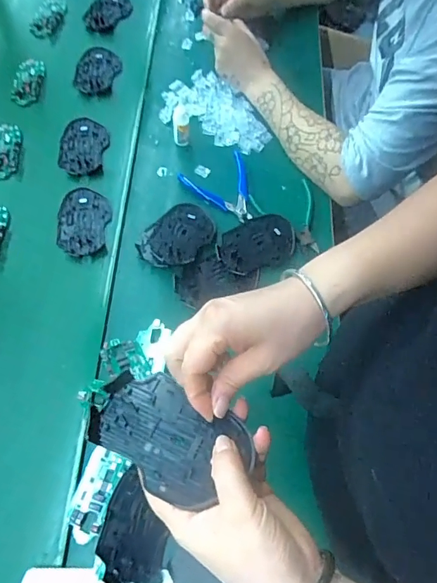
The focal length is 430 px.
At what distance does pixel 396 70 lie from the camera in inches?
21.81

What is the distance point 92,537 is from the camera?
44.5 centimetres

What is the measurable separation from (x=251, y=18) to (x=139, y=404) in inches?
28.09

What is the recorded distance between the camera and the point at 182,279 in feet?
1.877

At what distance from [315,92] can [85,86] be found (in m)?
0.431

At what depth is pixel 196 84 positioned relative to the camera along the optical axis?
2.392 ft

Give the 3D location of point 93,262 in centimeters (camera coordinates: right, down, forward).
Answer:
(-17.2, -4.0, 59.4)

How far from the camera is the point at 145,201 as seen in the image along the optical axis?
0.633m

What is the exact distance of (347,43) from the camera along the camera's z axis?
1077 millimetres

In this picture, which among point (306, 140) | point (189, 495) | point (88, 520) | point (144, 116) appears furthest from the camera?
point (144, 116)

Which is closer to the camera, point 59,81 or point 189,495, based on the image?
point 189,495

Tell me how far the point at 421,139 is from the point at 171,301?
0.390m

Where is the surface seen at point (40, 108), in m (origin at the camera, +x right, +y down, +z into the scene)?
(-0.294, -0.303, 0.714)

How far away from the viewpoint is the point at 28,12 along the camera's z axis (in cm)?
79.7

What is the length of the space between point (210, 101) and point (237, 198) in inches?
7.87

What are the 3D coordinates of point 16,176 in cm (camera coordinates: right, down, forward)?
(-30.6, -17.4, 65.6)

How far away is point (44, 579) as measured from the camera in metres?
0.427

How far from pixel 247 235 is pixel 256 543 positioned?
1.365 ft

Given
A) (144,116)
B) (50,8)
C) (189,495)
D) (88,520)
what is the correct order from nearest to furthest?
(189,495) < (88,520) < (144,116) < (50,8)

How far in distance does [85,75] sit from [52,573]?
71.9cm

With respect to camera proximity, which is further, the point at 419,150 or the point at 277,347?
the point at 419,150

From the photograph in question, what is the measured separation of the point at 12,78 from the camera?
72.8 cm

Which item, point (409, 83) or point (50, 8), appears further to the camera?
point (50, 8)
